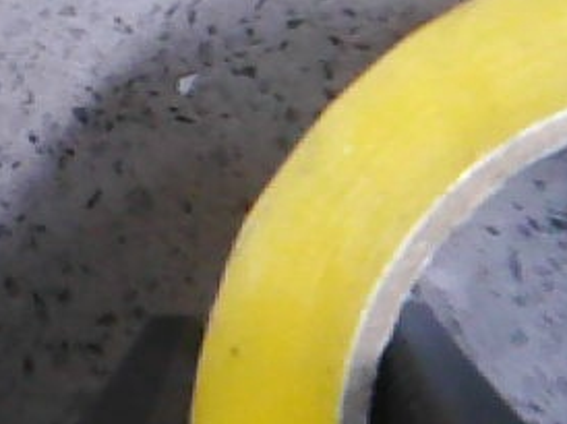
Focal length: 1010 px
Operator: how much further back is the point at (205,29) compared to the point at (280,259)
(Unit: centimetres)
Robot: 6
Operator: Along the viewing direction, how far away is the point at (377,46)? (Unit: centimetres)
Robot: 16
Operator: Need depth of the point at (131,17) from the camera. (Unit: centimetres)
Robot: 16
Operator: Between the point at (58,87) and the point at (342,331), which is at greater depth?
Robot: point at (58,87)
Operator: Estimate the camera's range to the point at (54,92). (Unit: centimetres)
Robot: 16
